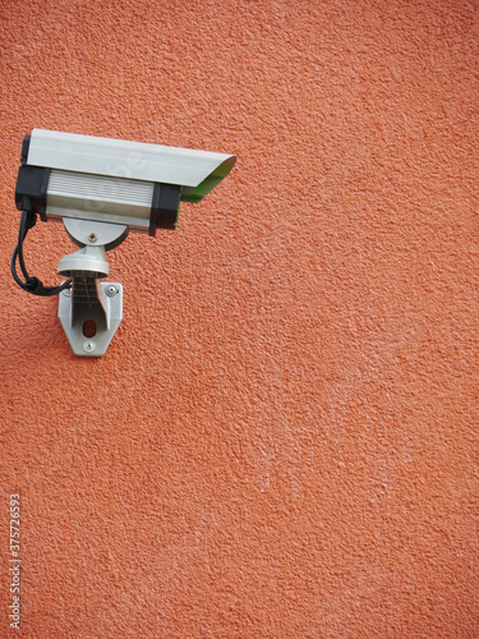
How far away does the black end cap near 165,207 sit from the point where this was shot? ~98.1 cm
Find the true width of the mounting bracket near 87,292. ~7.6 cm
